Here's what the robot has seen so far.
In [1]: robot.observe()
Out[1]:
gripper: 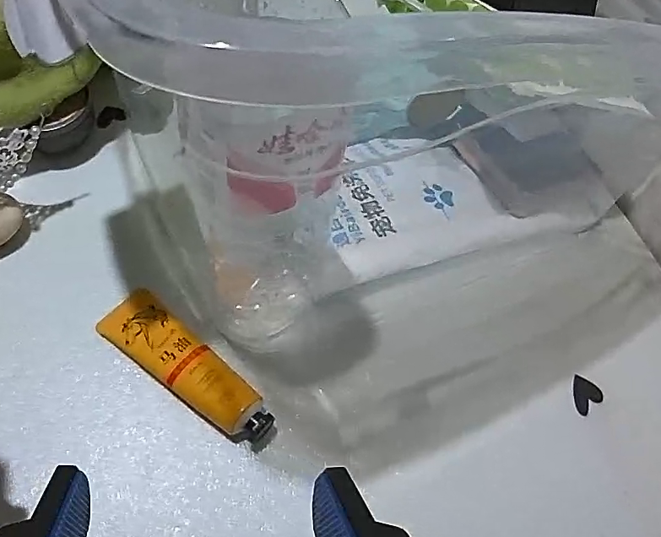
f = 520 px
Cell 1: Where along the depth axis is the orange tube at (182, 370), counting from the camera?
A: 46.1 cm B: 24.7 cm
B
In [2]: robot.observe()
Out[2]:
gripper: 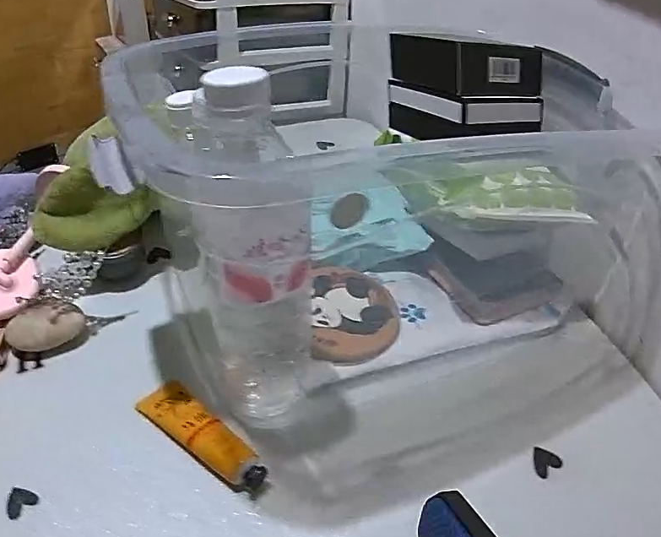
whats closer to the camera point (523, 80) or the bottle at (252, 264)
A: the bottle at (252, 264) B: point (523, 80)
A
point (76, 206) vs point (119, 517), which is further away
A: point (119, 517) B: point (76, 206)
B
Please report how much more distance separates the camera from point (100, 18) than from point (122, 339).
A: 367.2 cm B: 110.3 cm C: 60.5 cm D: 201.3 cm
C
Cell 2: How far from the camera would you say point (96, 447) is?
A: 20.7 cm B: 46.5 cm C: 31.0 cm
C
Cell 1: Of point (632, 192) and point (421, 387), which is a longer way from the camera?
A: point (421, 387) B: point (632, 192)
B
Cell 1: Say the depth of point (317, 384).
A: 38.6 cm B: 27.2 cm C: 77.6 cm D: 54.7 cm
B
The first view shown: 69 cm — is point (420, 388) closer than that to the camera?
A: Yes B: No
A
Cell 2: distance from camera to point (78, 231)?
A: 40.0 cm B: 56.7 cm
A
